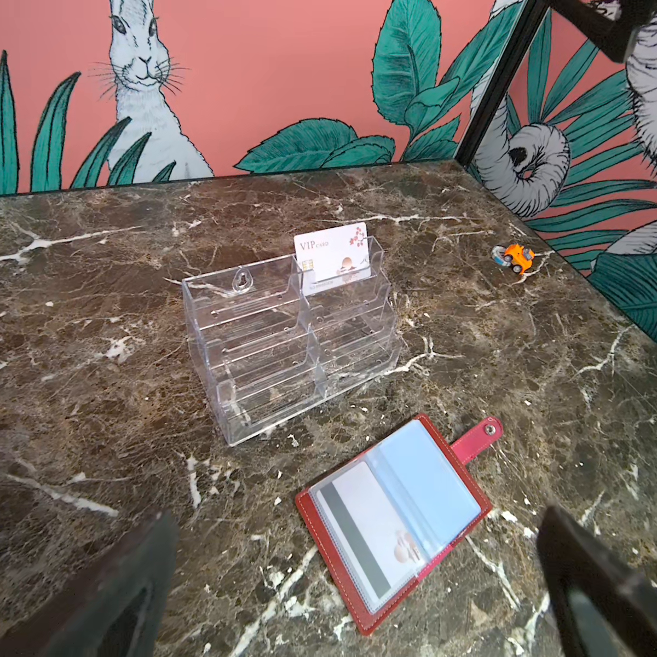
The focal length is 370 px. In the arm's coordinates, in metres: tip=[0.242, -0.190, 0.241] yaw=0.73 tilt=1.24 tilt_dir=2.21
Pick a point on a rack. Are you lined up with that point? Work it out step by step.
Rack: at (241, 318)
Spot straight below the gripper: (268, 630)
Offset right in the picture: about -0.063 m
Offset up in the picture: about 0.196 m
Picture right, in the arm's axes = (cos(yaw), sin(yaw)) = (cos(0.73), sin(0.73)) = (0.745, 0.667)
Picture up, in the arm's axes = (-sin(yaw), cos(yaw)) = (-0.667, 0.745)
Move = offset right * picture right + offset up * picture up = -0.063 * (0.745, 0.667) + 0.196 * (-0.667, 0.745) = (-0.178, 0.104) m
Goal = tip + move = (0.242, -0.190) + (-0.178, 0.104) = (0.064, -0.086) m
Length of the move = sqrt((-0.178)^2 + 0.104^2) = 0.206 m
Lined up (within 0.02 m)? 0.206 >= 0.02, so no
